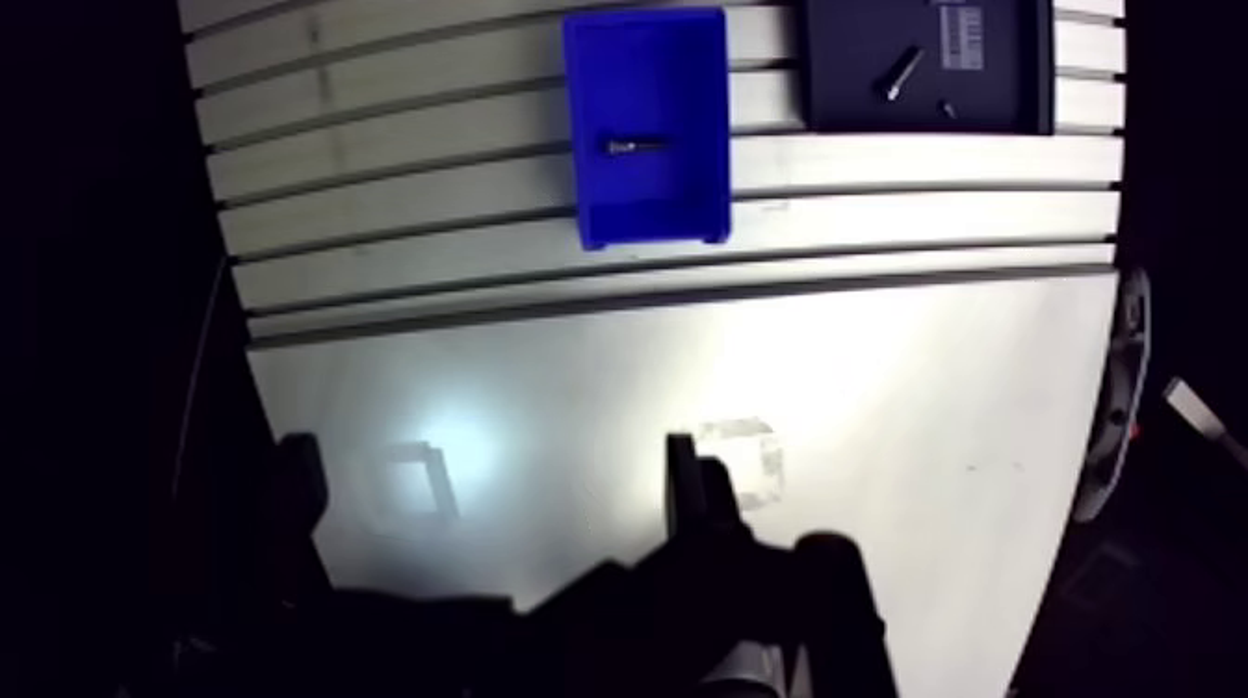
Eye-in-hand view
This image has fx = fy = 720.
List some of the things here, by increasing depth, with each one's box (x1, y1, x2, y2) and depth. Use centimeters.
- black plastic tray: [799, 0, 1055, 136], 46.7 cm
- small metal screw: [878, 46, 925, 102], 47.1 cm
- blue plastic bin: [563, 9, 732, 251], 49.1 cm

